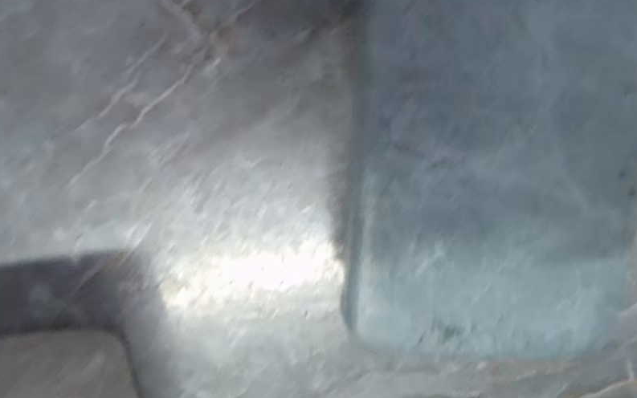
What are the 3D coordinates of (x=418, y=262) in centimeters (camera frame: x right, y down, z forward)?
(2.3, 1.3, 12.6)

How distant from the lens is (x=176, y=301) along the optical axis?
163 millimetres

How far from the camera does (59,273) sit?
0.517 feet

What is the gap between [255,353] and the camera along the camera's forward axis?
172 mm

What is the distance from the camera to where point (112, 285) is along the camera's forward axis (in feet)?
0.53

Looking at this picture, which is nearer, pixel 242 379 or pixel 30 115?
pixel 30 115

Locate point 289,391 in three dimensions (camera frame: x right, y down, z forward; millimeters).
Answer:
(-9, 56, 178)

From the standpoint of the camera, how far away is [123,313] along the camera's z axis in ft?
0.54

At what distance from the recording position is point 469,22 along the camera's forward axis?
10.6 centimetres

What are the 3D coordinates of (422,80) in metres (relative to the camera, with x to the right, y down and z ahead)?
(0.021, -0.023, 0.110)

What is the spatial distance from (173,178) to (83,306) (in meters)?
0.05

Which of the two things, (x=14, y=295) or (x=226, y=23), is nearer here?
(x=226, y=23)

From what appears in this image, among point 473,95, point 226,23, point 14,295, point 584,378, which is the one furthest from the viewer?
point 584,378

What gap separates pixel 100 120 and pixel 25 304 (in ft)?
0.19

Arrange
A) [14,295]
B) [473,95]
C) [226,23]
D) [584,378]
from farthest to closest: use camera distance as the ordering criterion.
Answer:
[584,378], [14,295], [226,23], [473,95]

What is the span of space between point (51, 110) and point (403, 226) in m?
0.10

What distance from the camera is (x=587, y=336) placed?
5.39 inches

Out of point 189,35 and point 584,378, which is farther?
point 584,378

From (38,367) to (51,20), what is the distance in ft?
0.28

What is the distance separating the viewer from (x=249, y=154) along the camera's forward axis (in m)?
0.15

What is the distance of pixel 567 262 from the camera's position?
0.13 meters
